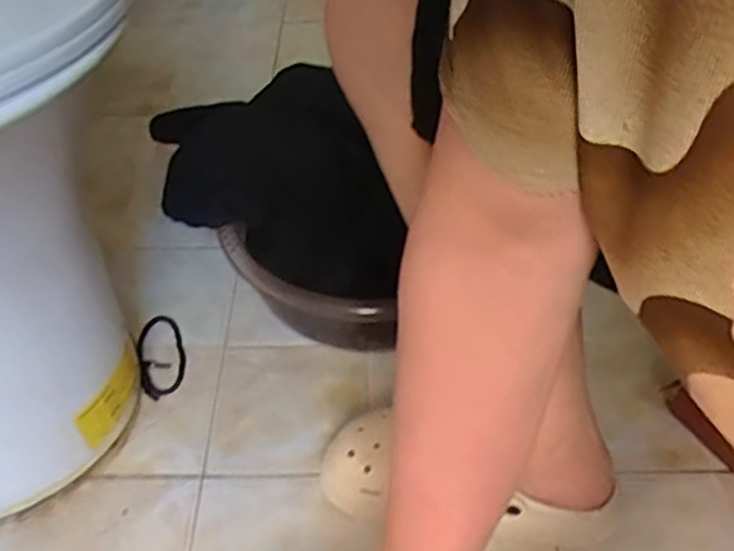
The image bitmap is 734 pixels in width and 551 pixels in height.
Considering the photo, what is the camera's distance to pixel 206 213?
69.2 centimetres

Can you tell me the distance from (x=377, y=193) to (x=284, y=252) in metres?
0.102

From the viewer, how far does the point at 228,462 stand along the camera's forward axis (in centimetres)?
63.7

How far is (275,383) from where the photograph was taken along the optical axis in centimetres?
70.1

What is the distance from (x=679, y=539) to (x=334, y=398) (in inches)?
12.39

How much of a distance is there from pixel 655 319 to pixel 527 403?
0.260 feet

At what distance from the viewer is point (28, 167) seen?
402 millimetres

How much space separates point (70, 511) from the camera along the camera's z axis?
609 mm

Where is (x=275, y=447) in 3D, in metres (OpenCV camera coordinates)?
(-0.083, 0.156, 0.647)

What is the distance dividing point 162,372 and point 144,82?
525mm

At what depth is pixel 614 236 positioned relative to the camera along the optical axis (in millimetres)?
276

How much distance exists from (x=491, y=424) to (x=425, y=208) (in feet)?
0.345

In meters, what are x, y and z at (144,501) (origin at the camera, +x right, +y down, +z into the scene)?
(-0.192, 0.195, 0.613)

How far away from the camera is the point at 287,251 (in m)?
0.615

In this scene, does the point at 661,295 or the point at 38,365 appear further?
the point at 38,365

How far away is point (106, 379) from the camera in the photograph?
625 millimetres

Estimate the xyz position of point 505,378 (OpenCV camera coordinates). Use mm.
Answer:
(63, 47, 331)

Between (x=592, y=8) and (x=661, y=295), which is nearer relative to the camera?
(x=592, y=8)

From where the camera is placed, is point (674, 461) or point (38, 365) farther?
point (674, 461)

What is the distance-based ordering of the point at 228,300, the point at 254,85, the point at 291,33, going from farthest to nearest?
the point at 291,33 → the point at 254,85 → the point at 228,300

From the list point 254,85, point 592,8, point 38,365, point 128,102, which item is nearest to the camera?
point 592,8

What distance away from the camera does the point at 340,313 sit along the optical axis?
0.630m

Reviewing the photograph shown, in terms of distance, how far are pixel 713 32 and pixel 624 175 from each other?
0.066m
